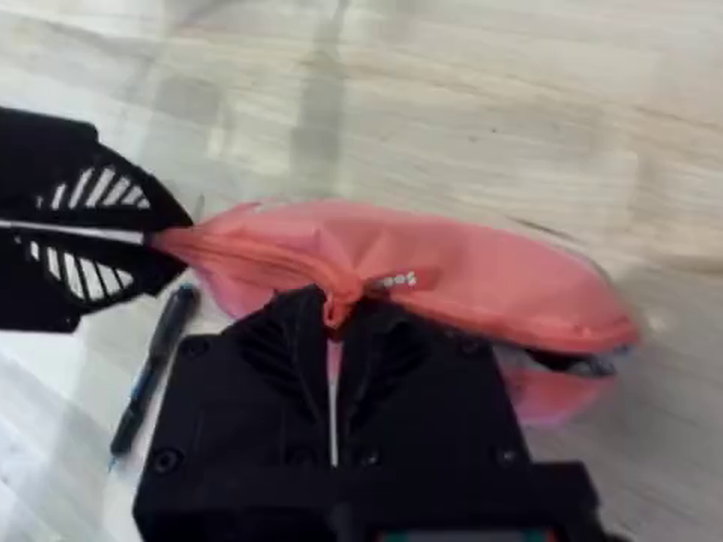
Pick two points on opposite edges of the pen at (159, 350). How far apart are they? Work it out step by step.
True size ≈ 13.1 cm
Endpoints: (111, 455), (190, 285)
Apparent size = √((190 − 111)² + (455 − 285)²) = 187 px
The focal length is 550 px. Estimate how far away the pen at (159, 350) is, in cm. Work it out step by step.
Distance = focal length × true size / apparent size = 550 × 13.1 / 187 = 38.5 cm
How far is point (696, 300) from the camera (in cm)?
23.9
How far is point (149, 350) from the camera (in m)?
0.374
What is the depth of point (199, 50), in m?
0.387
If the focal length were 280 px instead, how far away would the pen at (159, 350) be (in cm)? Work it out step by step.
Distance = focal length × true size / apparent size = 280 × 13.1 / 187 = 19.6 cm
